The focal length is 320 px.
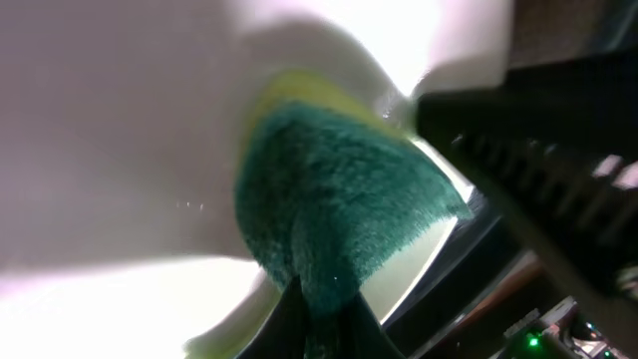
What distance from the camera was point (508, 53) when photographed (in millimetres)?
112

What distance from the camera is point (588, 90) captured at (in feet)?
0.227

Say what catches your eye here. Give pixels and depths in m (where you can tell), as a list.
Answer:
- plate [121, 150]: 0.067 m
- sponge [339, 210]

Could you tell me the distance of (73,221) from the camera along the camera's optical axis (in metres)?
0.070

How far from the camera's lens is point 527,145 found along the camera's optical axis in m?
0.098

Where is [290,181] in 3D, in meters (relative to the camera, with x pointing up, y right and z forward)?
(-0.001, -0.008, 0.088)

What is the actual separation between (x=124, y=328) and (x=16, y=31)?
0.255 ft

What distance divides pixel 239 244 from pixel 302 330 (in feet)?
0.122

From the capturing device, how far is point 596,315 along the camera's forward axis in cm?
7.9

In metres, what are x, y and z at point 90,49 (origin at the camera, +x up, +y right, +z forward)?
(0.023, -0.041, 0.056)

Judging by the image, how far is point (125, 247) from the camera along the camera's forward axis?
79 millimetres

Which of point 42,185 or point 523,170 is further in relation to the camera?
point 523,170

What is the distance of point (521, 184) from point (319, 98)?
0.206 feet

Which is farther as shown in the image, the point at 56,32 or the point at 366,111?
the point at 366,111

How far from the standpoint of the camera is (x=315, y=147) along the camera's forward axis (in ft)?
0.282

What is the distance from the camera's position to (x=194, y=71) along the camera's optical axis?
0.221 feet

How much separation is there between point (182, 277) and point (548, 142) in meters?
0.101
